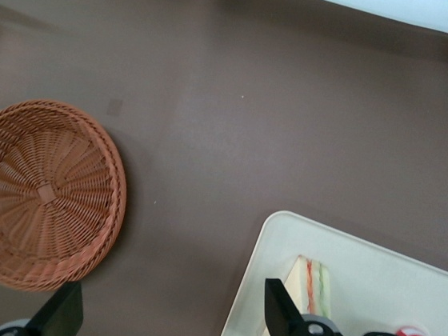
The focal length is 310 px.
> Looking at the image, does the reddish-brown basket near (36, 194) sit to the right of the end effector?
no
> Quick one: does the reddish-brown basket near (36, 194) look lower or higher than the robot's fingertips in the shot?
higher
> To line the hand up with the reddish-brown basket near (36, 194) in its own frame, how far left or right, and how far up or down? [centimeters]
left: 25.0, down: 4.6
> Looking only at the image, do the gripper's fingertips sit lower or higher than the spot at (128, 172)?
lower
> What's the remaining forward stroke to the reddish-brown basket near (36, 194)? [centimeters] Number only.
35.1
